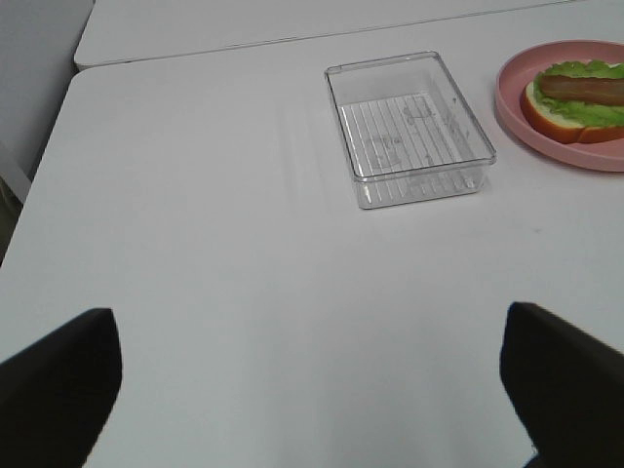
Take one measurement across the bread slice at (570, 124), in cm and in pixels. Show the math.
Real span ≈ 9.5 cm
Edges: (521, 99), (603, 141)
Span in pixels = √((603 − 521)² + (141 − 99)²) = 92 px
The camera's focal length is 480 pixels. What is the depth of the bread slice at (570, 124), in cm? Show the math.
Depth = focal length × real span ÷ span in pixels = 480 × 9.5 ÷ 92 = 49.6 cm
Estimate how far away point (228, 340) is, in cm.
39.1
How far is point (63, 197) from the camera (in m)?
0.517
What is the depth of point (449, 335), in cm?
38.0
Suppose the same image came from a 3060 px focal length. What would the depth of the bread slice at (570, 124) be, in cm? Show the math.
Depth = focal length × real span ÷ span in pixels = 3060 × 9.5 ÷ 92 = 316.0 cm
